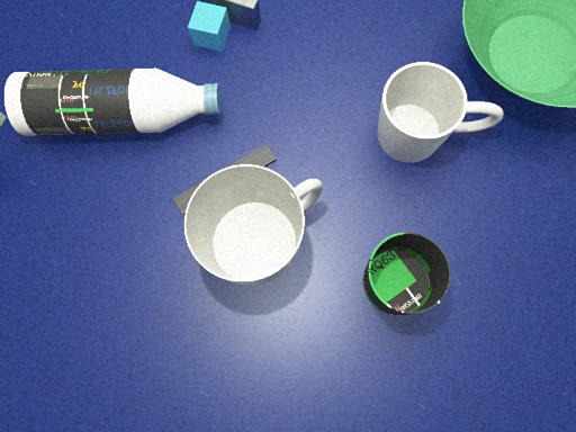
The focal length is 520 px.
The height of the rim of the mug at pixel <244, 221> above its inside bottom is 3.4 inches.
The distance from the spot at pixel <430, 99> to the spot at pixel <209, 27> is 9.2 inches.
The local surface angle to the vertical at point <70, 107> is 55°.
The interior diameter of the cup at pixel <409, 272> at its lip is 2.5 inches.
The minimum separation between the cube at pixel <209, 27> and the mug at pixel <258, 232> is 6.6 inches.
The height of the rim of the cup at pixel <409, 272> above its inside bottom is 2.5 inches.
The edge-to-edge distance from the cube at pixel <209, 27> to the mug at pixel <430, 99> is 7.2 inches.
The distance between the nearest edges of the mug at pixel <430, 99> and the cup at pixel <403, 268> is 3.2 inches.
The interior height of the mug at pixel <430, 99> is 2.7 inches.
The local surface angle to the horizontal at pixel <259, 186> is 85°.
